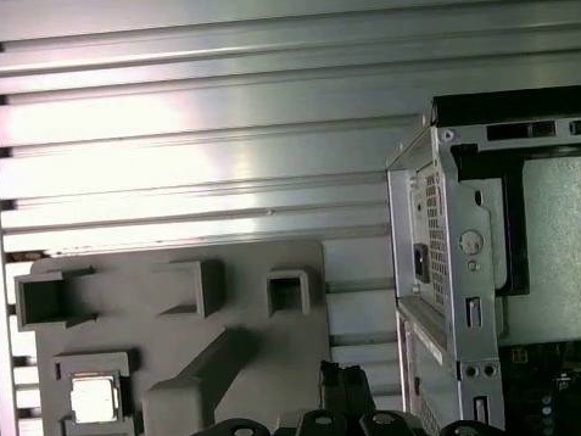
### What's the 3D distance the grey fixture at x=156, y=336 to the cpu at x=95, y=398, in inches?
approx 2.3 inches

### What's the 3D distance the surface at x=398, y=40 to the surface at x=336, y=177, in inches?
approx 4.3 inches

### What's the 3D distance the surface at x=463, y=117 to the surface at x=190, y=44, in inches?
approx 9.8 inches

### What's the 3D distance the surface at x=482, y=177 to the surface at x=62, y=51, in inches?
approx 13.1 inches

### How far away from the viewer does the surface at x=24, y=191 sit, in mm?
I'd say 379 millimeters.

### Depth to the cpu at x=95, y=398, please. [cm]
About 34.9 centimeters from the camera.

